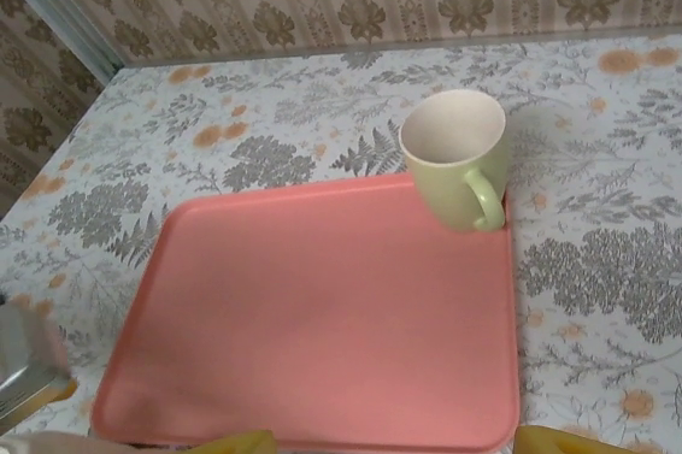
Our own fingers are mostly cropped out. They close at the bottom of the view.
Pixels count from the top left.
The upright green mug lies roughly 34.5 cm from the fingertips.
